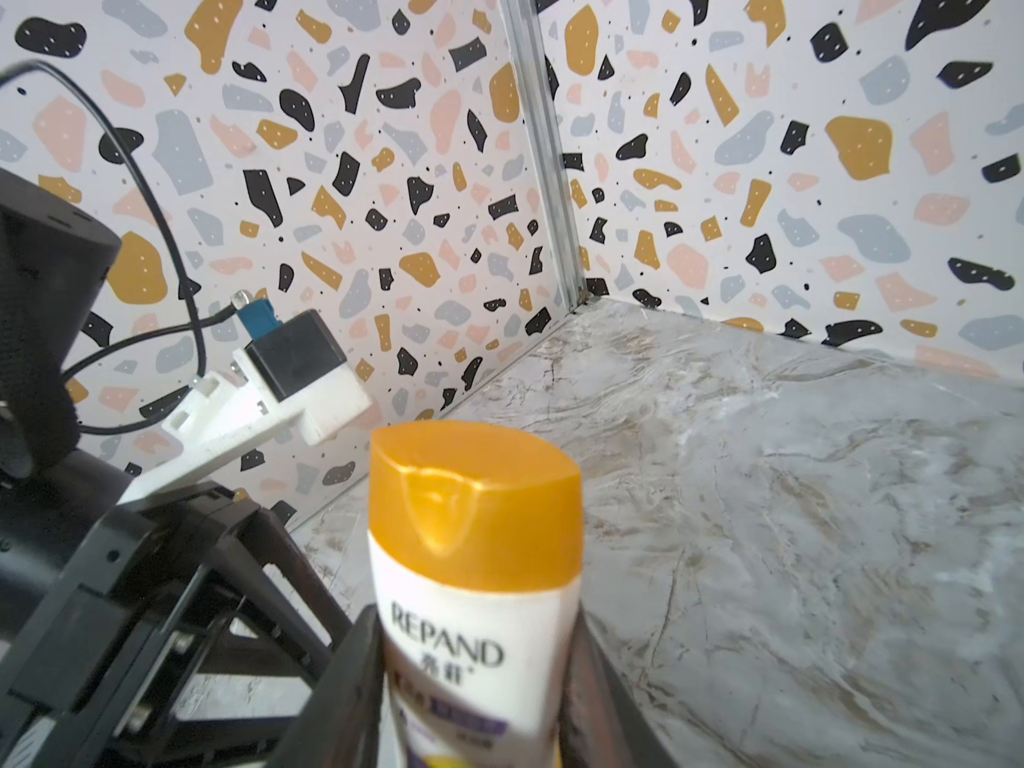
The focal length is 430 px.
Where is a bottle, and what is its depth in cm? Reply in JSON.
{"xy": [475, 597], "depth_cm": 6.5}
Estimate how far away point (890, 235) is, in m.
0.397
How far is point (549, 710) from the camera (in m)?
0.072
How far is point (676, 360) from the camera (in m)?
0.522
